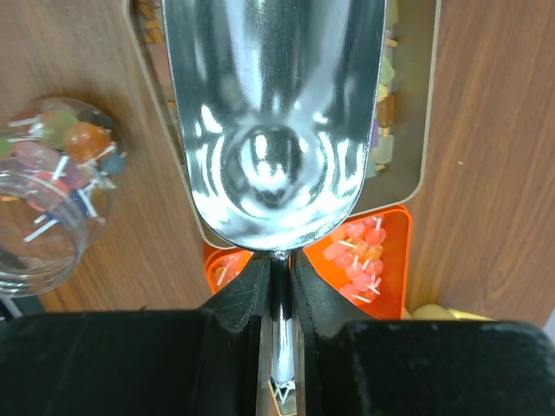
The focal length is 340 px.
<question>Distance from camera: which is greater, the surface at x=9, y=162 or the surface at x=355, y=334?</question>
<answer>Seen from the camera, of the surface at x=9, y=162 and the surface at x=355, y=334 the further one is the surface at x=9, y=162.</answer>
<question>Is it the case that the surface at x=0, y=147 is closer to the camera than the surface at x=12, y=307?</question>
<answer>Yes</answer>
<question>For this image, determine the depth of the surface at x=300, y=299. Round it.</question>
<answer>The scene depth at the surface at x=300, y=299 is 4 inches.</answer>
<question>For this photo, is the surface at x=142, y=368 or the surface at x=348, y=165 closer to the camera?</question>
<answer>Comparing the surface at x=142, y=368 with the surface at x=348, y=165, the nearer to the camera is the surface at x=142, y=368.</answer>
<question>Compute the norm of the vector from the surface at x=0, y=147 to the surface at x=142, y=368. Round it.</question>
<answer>distance from the surface at x=0, y=147 to the surface at x=142, y=368 is roughly 9 inches</answer>
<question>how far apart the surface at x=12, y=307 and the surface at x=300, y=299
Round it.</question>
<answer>The 3D distance between the surface at x=12, y=307 and the surface at x=300, y=299 comes to 14 inches.</answer>
